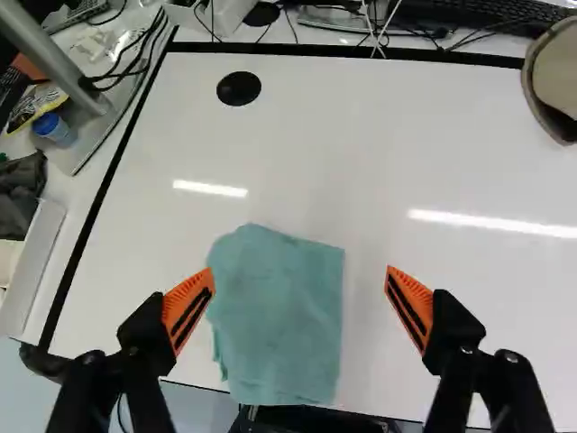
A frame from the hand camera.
What distance separates the point at column 447, row 153 from the camera, in centimetres? -> 35.7
Need the farther of the point at column 143, row 55 and the point at column 122, row 206 from the camera. -> point at column 143, row 55
Which one's nearer, the point at column 93, row 283 or the folded green towel @ column 279, row 317? -> folded green towel @ column 279, row 317
I'd like the distance from the camera to the point at column 352, row 116. (Unit: centimetres) -> 39.0
